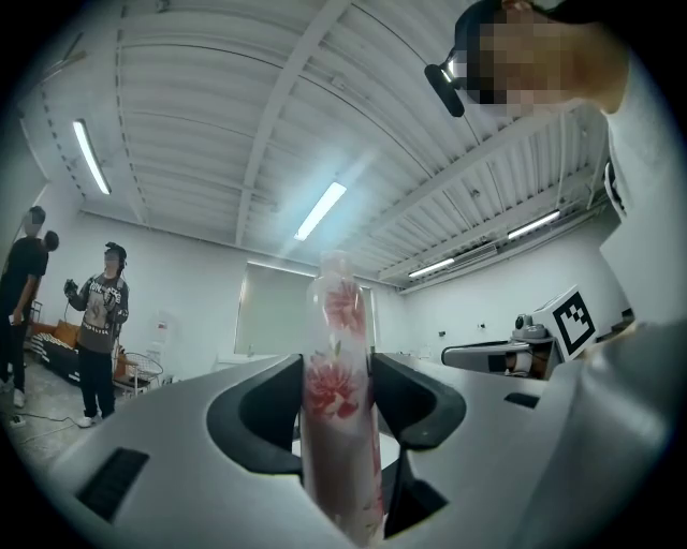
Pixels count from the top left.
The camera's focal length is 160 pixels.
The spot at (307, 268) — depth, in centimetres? Approximately 377.8 cm.
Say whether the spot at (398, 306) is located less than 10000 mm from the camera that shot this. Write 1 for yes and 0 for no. 1
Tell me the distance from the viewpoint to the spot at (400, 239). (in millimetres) Approximately 3109 mm.
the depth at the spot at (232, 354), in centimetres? Approximately 230.0 cm.
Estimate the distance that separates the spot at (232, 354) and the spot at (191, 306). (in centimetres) Approximately 106.6 cm.
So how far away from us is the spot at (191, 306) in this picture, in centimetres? Approximately 209.1 cm.
